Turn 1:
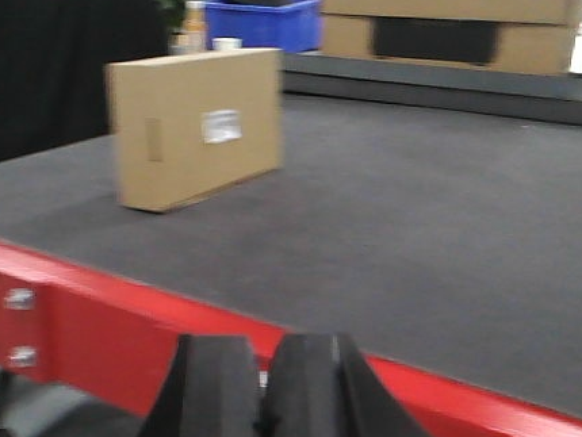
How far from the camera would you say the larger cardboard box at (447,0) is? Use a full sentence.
The range from the camera to the larger cardboard box at (447,0) is 57.4 inches.
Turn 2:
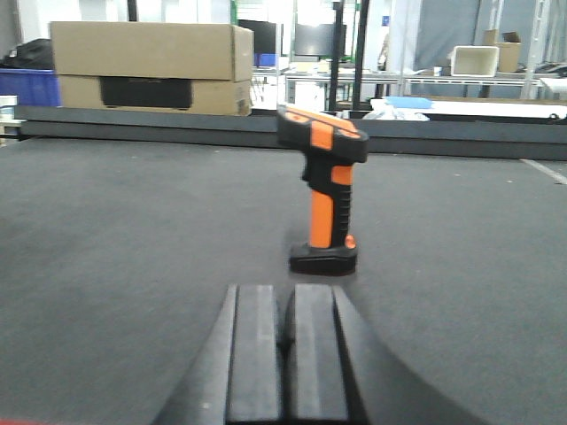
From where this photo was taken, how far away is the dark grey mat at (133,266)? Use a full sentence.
The camera sees the dark grey mat at (133,266) at a depth of 20.2 inches.
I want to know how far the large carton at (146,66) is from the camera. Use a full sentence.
The camera depth at the large carton at (146,66) is 44.5 inches.
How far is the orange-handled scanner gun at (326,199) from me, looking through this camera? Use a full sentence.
The camera is separated from the orange-handled scanner gun at (326,199) by 18.7 inches.
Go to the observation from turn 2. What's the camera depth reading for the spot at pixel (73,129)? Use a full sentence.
From where the picture was taken, the spot at pixel (73,129) is about 46.5 inches away.
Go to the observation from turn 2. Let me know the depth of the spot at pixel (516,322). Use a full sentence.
From where the picture was taken, the spot at pixel (516,322) is about 16.3 inches away.
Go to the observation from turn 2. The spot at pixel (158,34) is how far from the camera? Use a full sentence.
In camera coordinates, the spot at pixel (158,34) has a depth of 43.4 inches.
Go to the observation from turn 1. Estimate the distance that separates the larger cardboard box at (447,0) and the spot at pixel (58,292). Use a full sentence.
In the real scene, the larger cardboard box at (447,0) and the spot at pixel (58,292) are separated by 47.2 inches, point to point.
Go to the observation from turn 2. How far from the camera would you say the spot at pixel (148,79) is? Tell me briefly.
The depth of the spot at pixel (148,79) is 45.3 inches.
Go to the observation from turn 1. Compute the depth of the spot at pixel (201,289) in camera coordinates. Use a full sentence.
As far as I can tell, the spot at pixel (201,289) is 20.3 inches from the camera.
